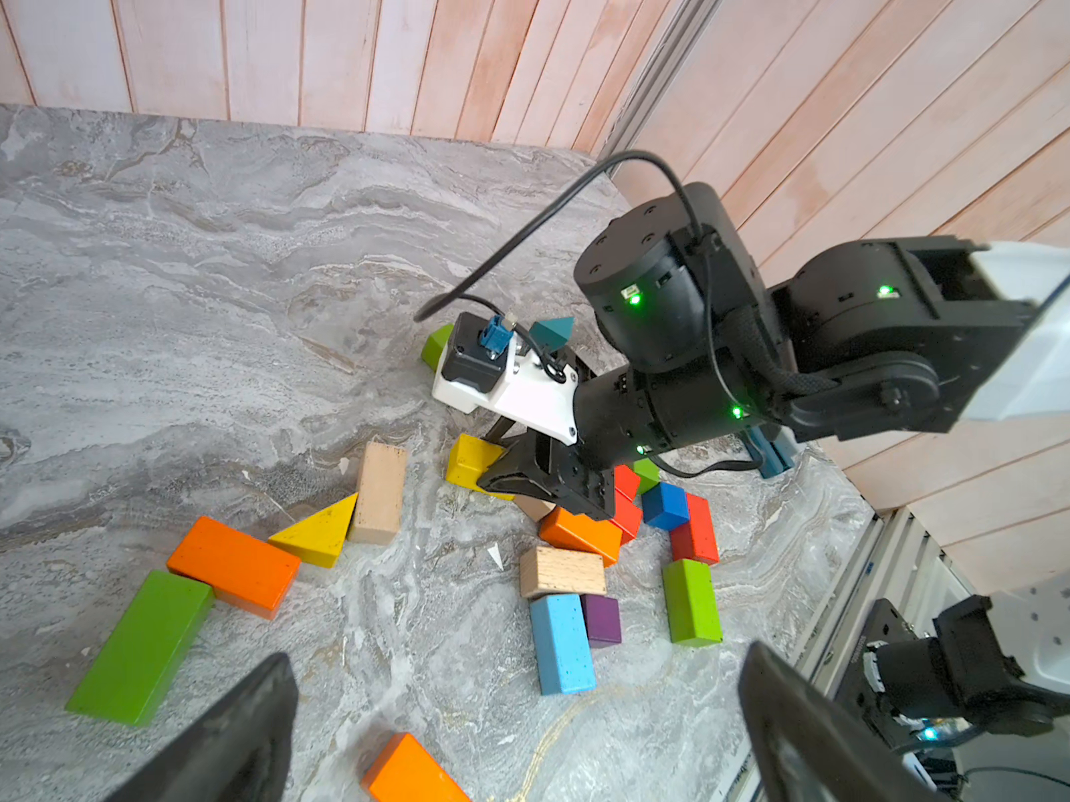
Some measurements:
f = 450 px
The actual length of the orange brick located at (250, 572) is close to 60 millimeters.
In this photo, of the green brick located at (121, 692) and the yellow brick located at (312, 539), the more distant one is the yellow brick.
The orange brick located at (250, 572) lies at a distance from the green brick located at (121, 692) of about 66 millimeters.
